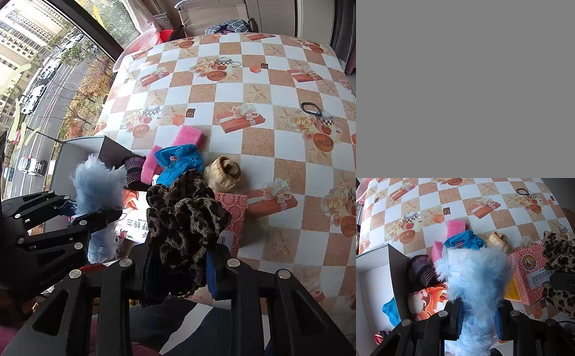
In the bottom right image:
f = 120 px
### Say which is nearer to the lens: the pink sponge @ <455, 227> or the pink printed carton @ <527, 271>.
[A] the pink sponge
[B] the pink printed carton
[B] the pink printed carton

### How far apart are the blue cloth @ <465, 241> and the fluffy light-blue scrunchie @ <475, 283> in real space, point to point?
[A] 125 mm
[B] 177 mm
[B] 177 mm

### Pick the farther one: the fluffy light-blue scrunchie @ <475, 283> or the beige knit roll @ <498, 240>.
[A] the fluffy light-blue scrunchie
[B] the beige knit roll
[B] the beige knit roll

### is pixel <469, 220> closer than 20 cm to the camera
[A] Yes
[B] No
[B] No

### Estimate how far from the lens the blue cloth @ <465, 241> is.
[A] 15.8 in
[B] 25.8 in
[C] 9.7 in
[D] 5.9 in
[C] 9.7 in

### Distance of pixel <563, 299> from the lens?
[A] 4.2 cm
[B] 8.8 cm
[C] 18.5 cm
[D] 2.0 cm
[B] 8.8 cm

